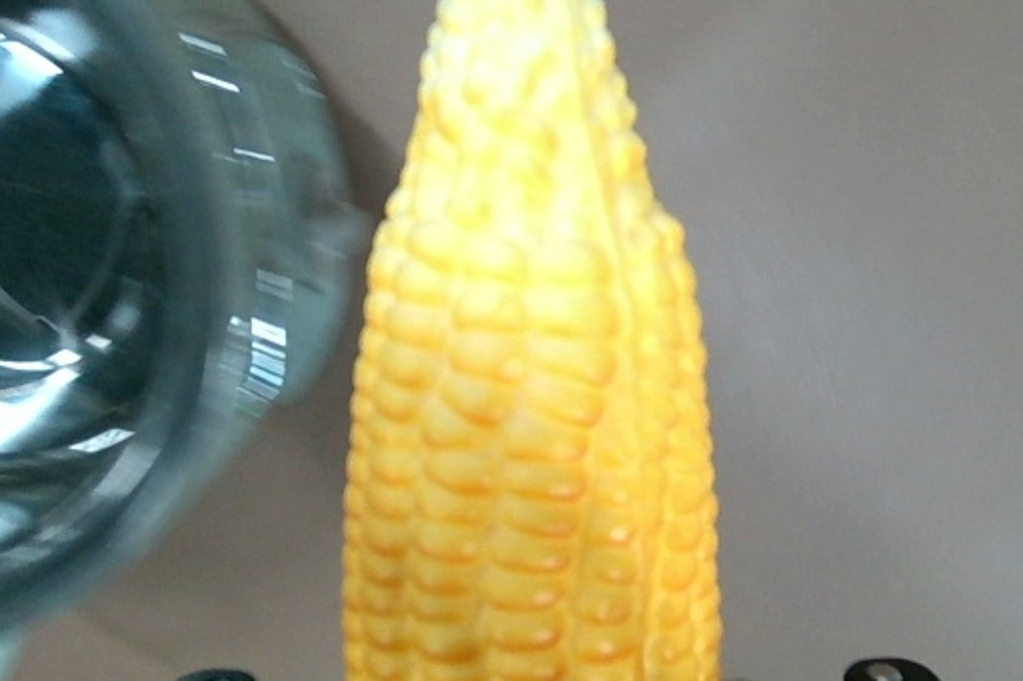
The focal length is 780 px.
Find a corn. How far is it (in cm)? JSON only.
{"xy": [534, 628], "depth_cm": 9.0}
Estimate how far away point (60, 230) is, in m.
0.22
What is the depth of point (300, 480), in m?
0.35
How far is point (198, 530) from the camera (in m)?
0.35
